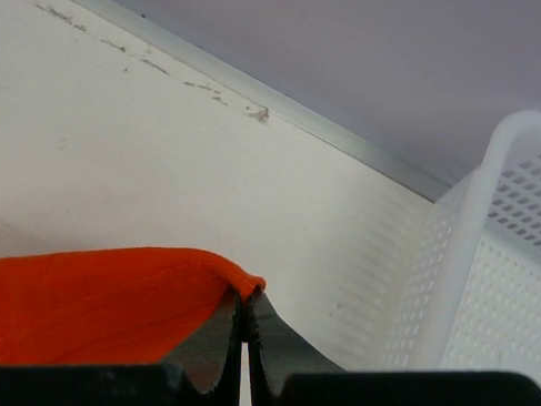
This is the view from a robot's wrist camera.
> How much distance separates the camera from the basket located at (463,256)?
roughly 252 mm
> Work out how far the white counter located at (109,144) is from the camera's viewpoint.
roughly 299 mm
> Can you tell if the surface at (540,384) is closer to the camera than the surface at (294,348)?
no
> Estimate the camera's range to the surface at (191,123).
roughly 322 mm
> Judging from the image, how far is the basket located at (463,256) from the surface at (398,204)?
roughly 121 mm
